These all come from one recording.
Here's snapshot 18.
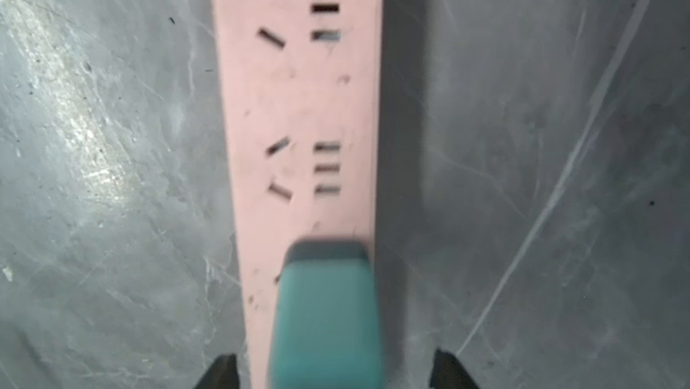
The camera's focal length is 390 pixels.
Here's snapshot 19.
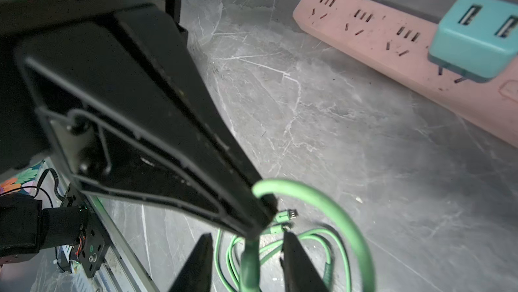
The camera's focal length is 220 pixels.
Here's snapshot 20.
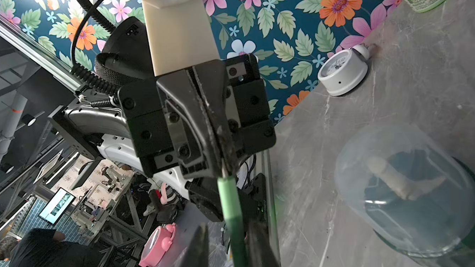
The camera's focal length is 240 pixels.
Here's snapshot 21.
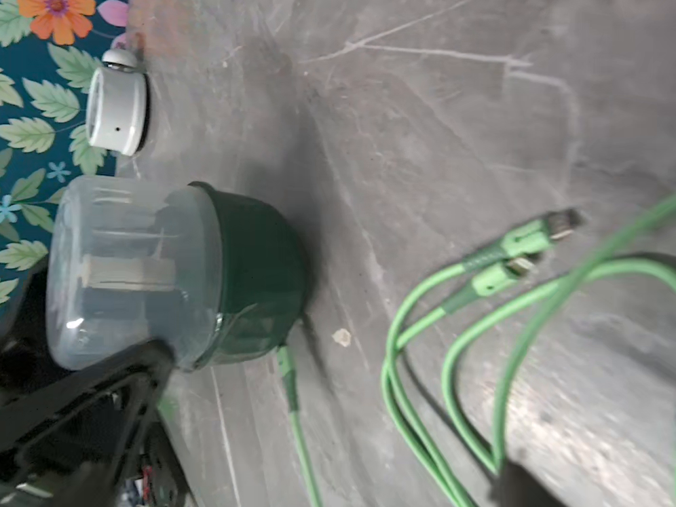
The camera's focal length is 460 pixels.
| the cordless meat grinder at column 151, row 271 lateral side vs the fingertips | Left. |
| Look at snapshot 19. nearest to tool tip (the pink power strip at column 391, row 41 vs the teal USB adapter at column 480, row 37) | The teal USB adapter. |
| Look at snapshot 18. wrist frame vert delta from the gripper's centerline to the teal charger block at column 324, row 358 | Up by 5 millimeters. |
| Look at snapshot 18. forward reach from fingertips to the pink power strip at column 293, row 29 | 42 millimeters. |
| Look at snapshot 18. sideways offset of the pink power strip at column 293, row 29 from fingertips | Left by 9 millimeters. |
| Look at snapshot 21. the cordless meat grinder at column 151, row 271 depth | 207 millimeters. |
